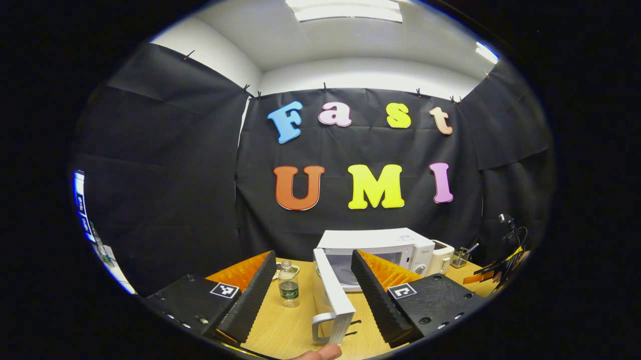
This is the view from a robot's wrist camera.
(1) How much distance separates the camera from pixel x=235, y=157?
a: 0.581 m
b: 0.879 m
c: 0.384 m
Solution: b
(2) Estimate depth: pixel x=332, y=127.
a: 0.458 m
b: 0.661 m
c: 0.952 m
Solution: c
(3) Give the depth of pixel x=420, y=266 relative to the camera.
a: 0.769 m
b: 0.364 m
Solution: b
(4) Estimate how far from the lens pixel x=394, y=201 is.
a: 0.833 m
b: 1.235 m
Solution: a
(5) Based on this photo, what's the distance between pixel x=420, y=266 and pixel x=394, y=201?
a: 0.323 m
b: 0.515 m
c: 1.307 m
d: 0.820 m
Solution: b
